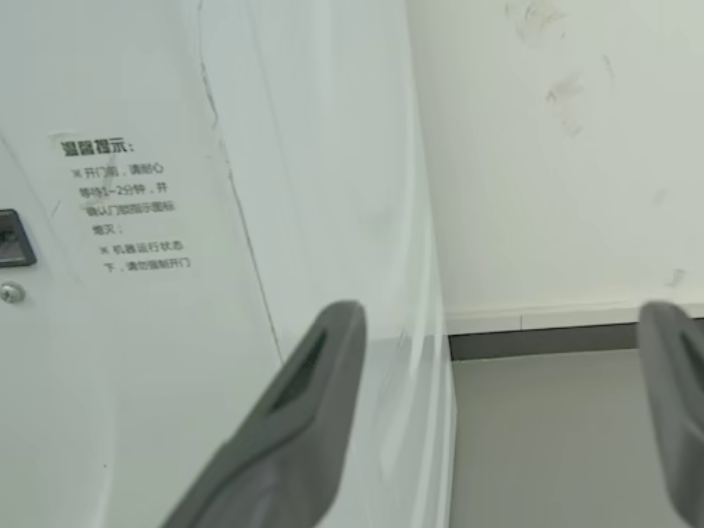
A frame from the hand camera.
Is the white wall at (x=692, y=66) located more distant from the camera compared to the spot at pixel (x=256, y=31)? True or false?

true

